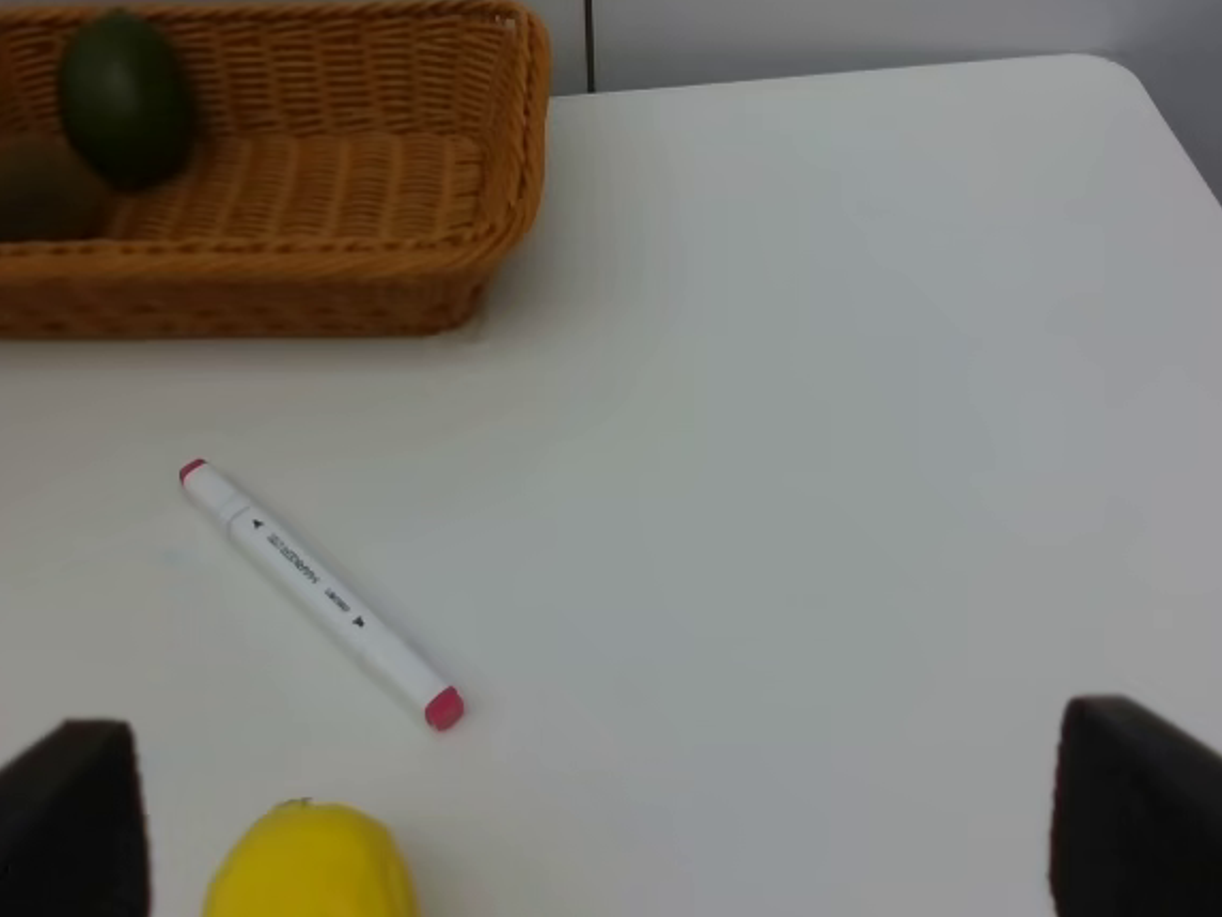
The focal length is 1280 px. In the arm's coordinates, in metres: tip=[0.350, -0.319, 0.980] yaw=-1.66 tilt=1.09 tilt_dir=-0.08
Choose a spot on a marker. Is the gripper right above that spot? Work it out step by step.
Marker: pixel (319, 595)
Going straight down, the gripper lands: below the image
Error right in the image ≈ -0.092 m
Error up in the image ≈ 0.189 m
Image right, in the arm's axes = (cos(yaw), sin(yaw)) = (cos(-1.66), sin(-1.66)) = (-0.089, -0.996)
Image up, in the arm's axes = (-sin(yaw), cos(yaw)) = (0.996, -0.089)
Move = error right · image right + error up · image up = -0.092 · (-0.089, -0.996) + 0.189 · (0.996, -0.089) = (0.196, 0.075) m
Goal = tip + move = (0.350, -0.319) + (0.196, 0.075) = (0.546, -0.244) m
Distance to move = √(0.196² + 0.075²) = 0.210 m
Lined up (within 0.02 m)? 0.210 ≥ 0.02, so no
